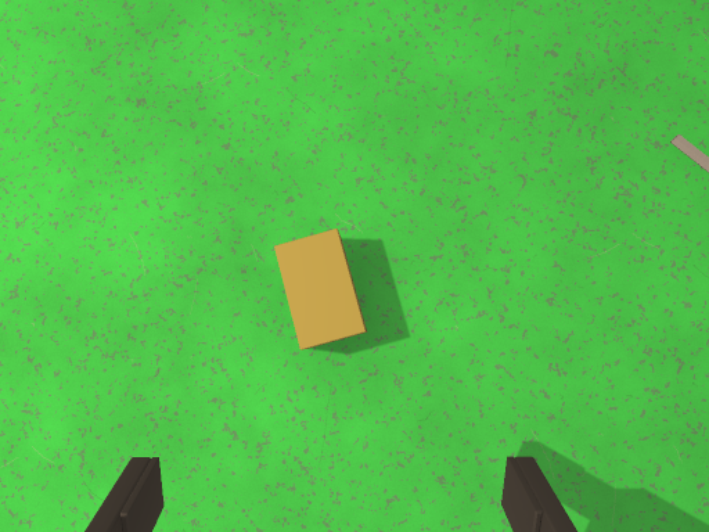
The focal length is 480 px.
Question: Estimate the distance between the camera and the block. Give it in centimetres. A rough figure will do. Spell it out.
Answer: twenty-two centimetres

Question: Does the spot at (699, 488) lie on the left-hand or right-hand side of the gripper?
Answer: right

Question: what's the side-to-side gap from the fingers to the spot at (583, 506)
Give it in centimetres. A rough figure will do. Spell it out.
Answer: right eleven centimetres

